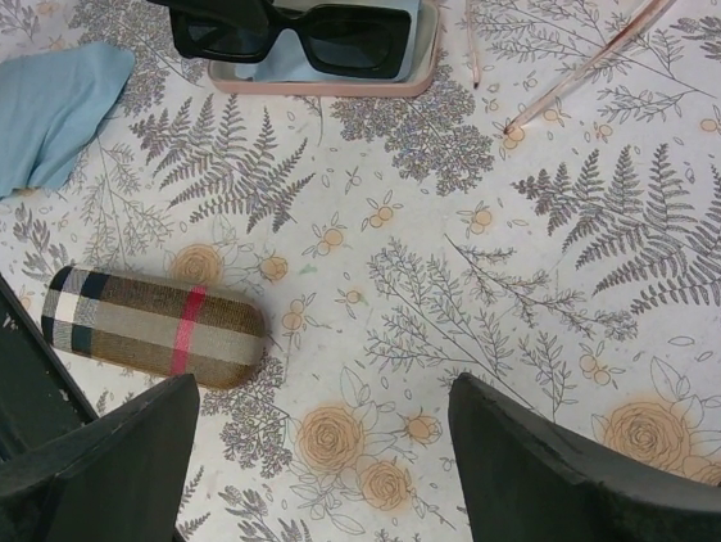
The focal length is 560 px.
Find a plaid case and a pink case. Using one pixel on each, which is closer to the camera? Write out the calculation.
Plaid case: at (161, 326), depth ~ 33.5 cm
Pink case: at (229, 84), depth ~ 40.3 cm
Compare the depths: 33.5 < 40.3
Closer to the camera: plaid case
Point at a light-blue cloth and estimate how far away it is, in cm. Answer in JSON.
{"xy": [55, 93], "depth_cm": 44.9}
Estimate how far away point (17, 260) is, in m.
0.42
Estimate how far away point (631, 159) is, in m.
0.33
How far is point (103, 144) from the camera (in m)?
0.43
